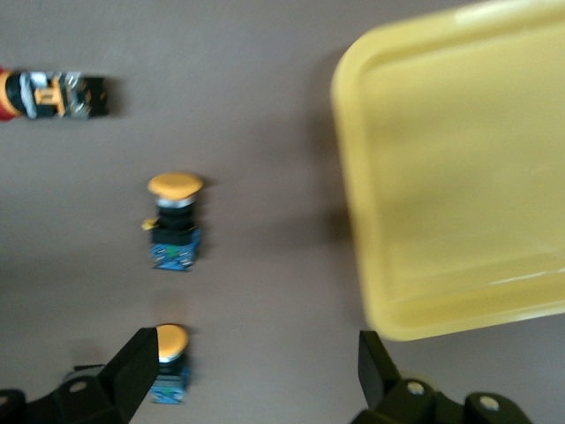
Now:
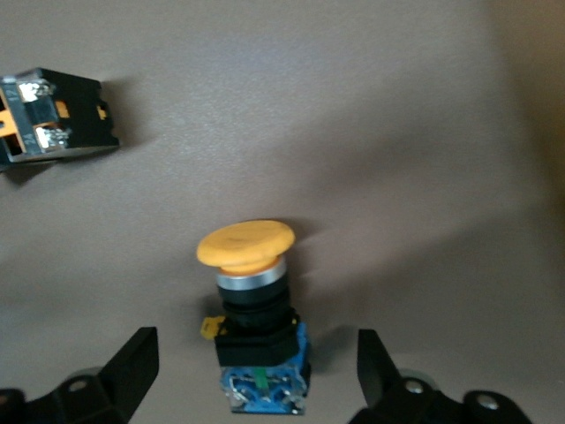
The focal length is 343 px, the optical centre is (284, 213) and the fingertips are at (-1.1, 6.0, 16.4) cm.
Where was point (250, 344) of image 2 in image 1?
[169, 233]
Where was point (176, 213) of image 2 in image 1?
[136, 161]
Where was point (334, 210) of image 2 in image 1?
[225, 176]
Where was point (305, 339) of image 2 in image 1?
[198, 238]
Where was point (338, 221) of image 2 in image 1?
[228, 182]
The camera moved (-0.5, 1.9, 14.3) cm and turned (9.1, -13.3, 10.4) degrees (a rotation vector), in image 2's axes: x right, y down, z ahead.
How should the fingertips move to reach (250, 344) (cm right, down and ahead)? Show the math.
Match in image 1: (169, 233)
Lens distortion: small
Corrected for the turn = (169, 233) rotated by (-9.1, 13.3, -10.4) degrees = (261, 299)
Shift in y = 299 - 344 = -45 px
Pixels from centre = 299 - 213 = 86 px
Depth = (focal length × move down - pixels from centre × move ahead) / shift = (343 × 1.9 - 86 × 14.3) / (-45) = (651.7 - 1229.8) / (-45) = -578.1 / (-45) = 12.8 cm
Right of the camera = (x - centre x) × depth / focal length = (250 - 284) × 12.8 / 343 = -1.3 cm
Down from the camera = (y - centre y) × depth / focal length = (344 - 213) × 12.8 / 343 = 4.9 cm
From the fingertips = (right, down, depth) - fingertips = (-1.3, 4.9, 12.8) - (-1.1, 6.0, 16.4) = (-0.2, -1.1, -3.6) cm
Between the fingers? maybe
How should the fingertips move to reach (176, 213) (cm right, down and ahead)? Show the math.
Match in image 1: (136, 161)
Lens distortion: small
Corrected for the turn = (136, 161) rotated by (-9.1, 13.3, -10.4) degrees = (222, 236)
Shift in x = 222 - 176 = 46 px
Pixels from centre = 222 - 284 = -62 px
Depth = (focal length × move right - pixels from centre × move ahead) / shift = (343 × (-0.5) - (-62) × 14.3) / 46 = (-171.5 - (-886.6)) / 46 = 715.1 / 46 = 15.5 cm
Right of the camera = (x - centre x) × depth / focal length = (176 - 284) × 15.5 / 343 = -4.9 cm
Down from the camera = (y - centre y) × depth / focal length = (213 - 213) × 15.5 / 343 = 0.0 cm
From the fingertips = (right, down, depth) - fingertips = (-4.9, 0.0, 15.5) - (-1.1, 6.0, 16.4) = (-3.8, -6.0, -0.9) cm
Between the fingers? no
